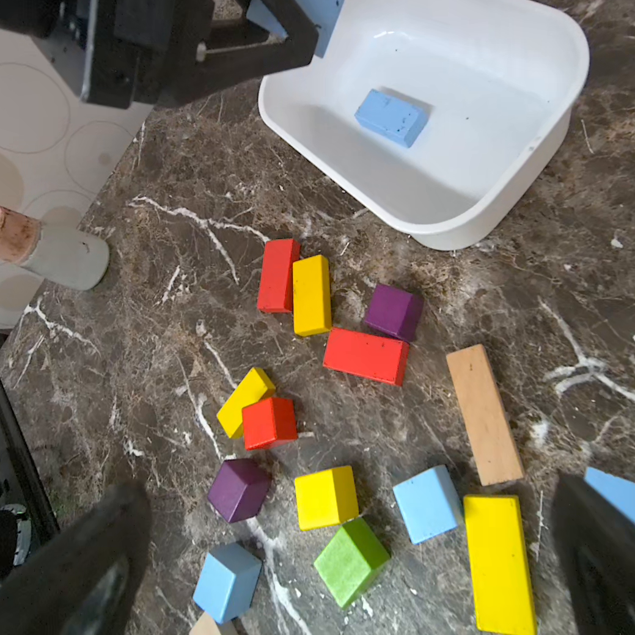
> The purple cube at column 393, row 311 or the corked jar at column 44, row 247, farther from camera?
corked jar
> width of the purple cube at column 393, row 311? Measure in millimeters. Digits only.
37
